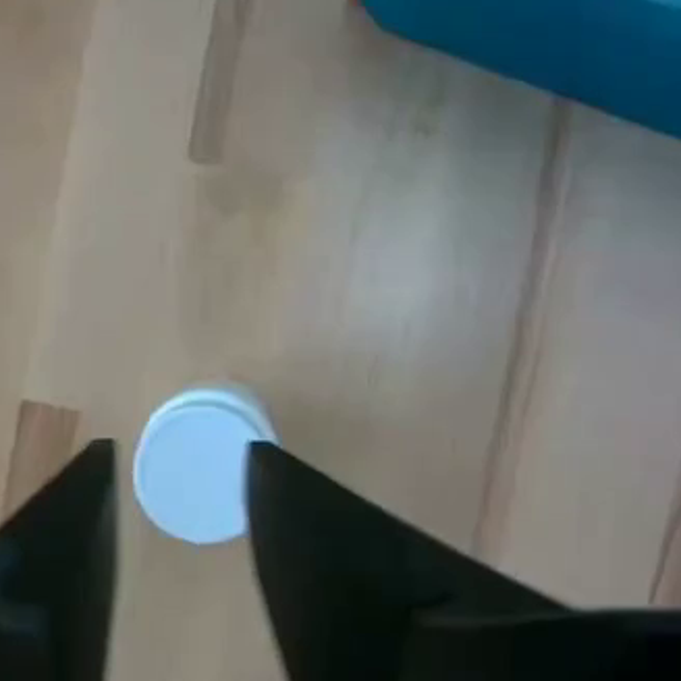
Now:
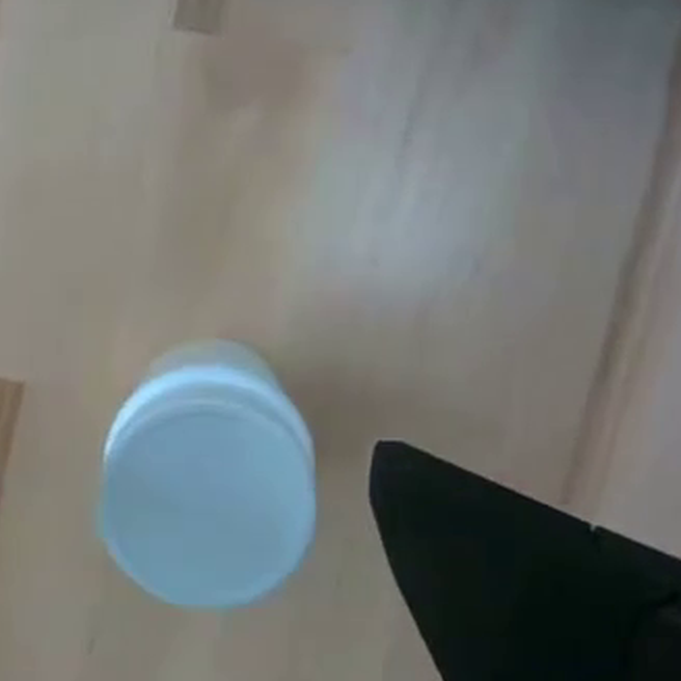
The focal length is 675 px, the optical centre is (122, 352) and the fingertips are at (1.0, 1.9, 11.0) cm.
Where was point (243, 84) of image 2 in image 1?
[239, 198]
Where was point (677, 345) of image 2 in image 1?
[559, 383]
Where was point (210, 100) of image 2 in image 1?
[215, 211]
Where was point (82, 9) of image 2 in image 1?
[124, 147]
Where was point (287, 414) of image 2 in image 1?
[263, 426]
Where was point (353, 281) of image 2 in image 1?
[320, 334]
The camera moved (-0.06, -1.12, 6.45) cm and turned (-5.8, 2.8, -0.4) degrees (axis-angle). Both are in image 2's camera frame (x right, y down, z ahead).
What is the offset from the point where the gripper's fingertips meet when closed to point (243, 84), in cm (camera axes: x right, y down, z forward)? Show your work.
In image 1: (239, 198)
Lens distortion: small
With the camera's turn undone = (239, 198) rotated by (5.8, -2.8, 0.4) degrees = (209, 126)
Shift in y = 126 − 84 = 42 px
Pixels from centre = 126 − 352 = -226 px
Depth = (focal length × move down − pixels from centre × move ahead) ÷ shift = (675 × (-1.12) − (-226) × 6.45) ÷ 42 = (-756 − (-1457.7)) ÷ 42 = 701.7 ÷ 42 = 16.7 cm
Right of the camera = (x − centre x) × depth ÷ focal length = (243 − 122) × 16.7 ÷ 675 = 3.0 cm
Down from the camera = (y − centre y) × depth ÷ focal length = (84 − 352) × 16.7 ÷ 675 = -6.6 cm
From the fingertips = (right, down, depth) − fingertips = (3.0, -6.6, 16.7) − (1.0, 1.9, 11.0) = (2.0, -8.5, 5.7) cm
Is that point where the fingertips would close? no
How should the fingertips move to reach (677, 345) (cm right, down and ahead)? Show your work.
In image 1: (559, 383)
Lens distortion: small
With the camera's turn undone = (559, 383) rotated by (5.8, -2.8, 0.4) degrees = (514, 318)
Shift in x = 514 − 677 = -163 px
Pixels from centre = 514 − 122 = 392 px
Depth = (focal length × move right − pixels from centre × move ahead) ÷ shift = (675 × (-0.06) − 392 × 6.45) ÷ (-163) = (-40.5 − 2528.4) ÷ (-163) = -2568.9 ÷ (-163) = 15.8 cm
Right of the camera ≈ 13.2 cm
Down from the camera ≈ -0.2 cm
From the fingertips = (right, down, depth) − fingertips = (13.2, -0.2, 15.8) − (1.0, 1.9, 11.0) = (12.2, -2.1, 4.8) cm
Is that point where the fingertips would close? no
